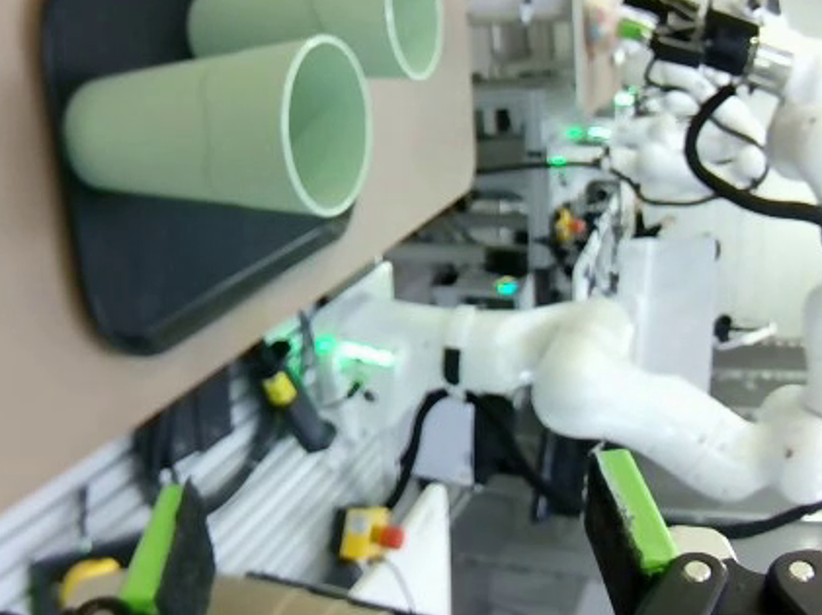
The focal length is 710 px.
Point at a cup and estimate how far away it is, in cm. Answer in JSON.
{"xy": [262, 129], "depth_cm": 30.7}
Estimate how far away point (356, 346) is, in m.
0.96
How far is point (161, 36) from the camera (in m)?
0.45
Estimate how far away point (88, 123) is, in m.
0.37
